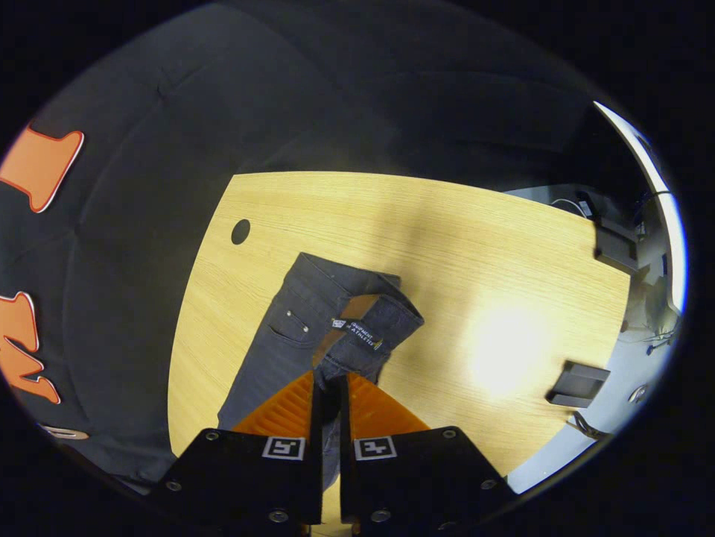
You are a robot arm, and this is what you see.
<question>The wooden table at x=482, y=245 to the dark jeans at x=295, y=328, how far (meters)?</question>
<answer>0.242 m</answer>
<question>Which lies at the greater depth: the surface at x=467, y=339 or the surface at x=416, y=130?</question>
<answer>the surface at x=416, y=130</answer>
<question>what is distance of the wooden table at x=482, y=245 to the camera
Measure in meters.</question>
<answer>0.230 m</answer>
